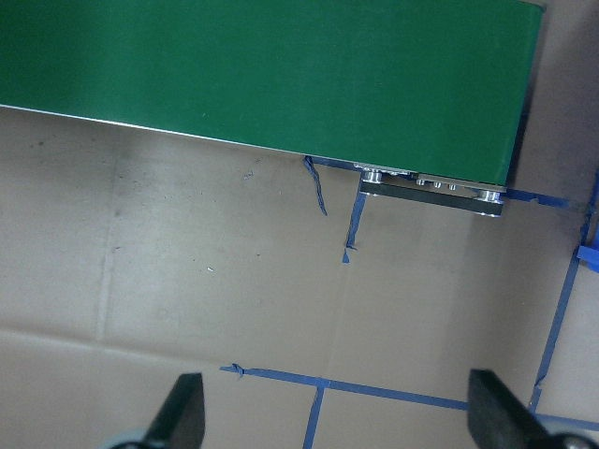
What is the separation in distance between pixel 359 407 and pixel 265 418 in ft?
0.349

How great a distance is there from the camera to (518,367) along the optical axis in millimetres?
479

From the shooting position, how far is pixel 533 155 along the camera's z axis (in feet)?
1.461

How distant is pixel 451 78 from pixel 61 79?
33.0 centimetres

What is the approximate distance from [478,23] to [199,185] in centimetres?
29.6

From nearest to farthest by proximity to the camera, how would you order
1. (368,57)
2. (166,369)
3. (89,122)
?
(368,57), (89,122), (166,369)

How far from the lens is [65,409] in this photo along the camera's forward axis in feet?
1.592

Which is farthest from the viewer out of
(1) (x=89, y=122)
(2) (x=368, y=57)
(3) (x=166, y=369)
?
(3) (x=166, y=369)

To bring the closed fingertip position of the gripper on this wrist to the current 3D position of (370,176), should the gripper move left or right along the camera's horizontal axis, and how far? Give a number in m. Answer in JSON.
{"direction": "right", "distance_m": 0.051}

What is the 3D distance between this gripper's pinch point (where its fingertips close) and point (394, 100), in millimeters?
274

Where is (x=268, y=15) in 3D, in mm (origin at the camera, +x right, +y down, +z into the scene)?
(-28, -173, 360)

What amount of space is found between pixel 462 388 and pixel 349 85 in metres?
0.349

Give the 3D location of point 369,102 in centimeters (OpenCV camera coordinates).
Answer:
(5.8, -10.4, 37.0)

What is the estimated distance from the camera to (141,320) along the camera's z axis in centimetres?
47.0

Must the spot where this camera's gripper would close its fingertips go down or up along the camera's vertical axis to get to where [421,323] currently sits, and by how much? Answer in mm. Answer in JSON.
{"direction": "down", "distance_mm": 49}

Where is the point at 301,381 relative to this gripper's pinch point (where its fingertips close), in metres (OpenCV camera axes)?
(-0.011, 0.115, 0.320)

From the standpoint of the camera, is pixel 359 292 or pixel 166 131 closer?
pixel 166 131

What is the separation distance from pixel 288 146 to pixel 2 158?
305mm

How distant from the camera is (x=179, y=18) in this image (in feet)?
1.185

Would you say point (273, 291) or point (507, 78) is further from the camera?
point (273, 291)

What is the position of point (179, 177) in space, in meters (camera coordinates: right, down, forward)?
(-0.126, -0.049, 0.448)

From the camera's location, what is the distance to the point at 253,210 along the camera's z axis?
453 mm

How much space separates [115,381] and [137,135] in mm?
270

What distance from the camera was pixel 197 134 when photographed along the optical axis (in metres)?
0.371

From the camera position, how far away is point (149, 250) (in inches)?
18.07

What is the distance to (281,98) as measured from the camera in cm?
36.9
